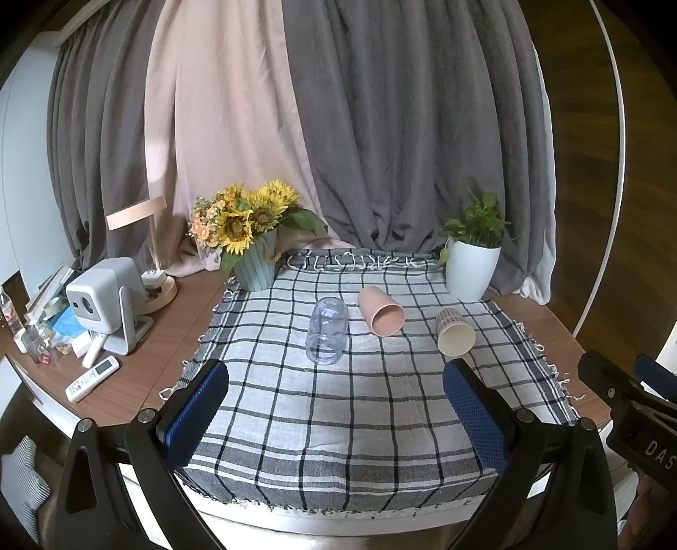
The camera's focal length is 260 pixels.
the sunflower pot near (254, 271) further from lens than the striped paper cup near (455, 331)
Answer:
Yes.
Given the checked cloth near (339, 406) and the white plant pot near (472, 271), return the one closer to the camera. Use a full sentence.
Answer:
For the checked cloth near (339, 406) versus the white plant pot near (472, 271), closer to the camera is the checked cloth.
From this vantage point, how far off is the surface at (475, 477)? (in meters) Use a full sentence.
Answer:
The camera is separated from the surface at (475, 477) by 0.242 meters.
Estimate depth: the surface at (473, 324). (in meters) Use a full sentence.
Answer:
Along the camera's viewing axis, the surface at (473, 324) is 0.524 meters out.
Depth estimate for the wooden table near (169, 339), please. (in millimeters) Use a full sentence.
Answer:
From where the picture was taken, the wooden table near (169, 339) is about 497 millimeters away.
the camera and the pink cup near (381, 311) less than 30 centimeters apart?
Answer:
No.
